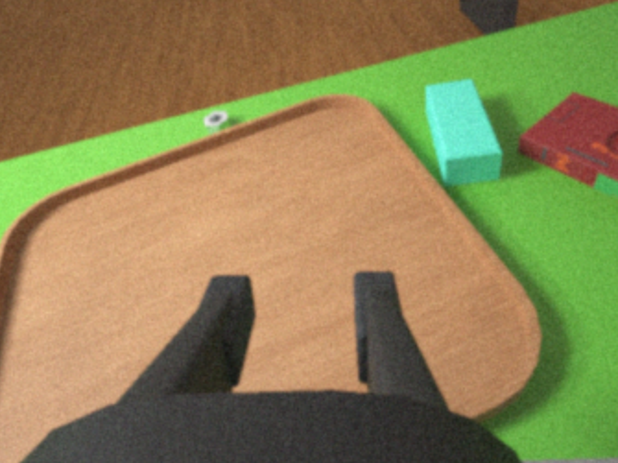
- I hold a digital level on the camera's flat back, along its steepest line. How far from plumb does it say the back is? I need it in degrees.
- 49°
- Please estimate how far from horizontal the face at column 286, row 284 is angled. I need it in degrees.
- 0°
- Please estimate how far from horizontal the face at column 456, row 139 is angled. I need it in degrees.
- 0°
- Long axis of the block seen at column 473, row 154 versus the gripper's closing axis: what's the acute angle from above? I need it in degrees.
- 89°
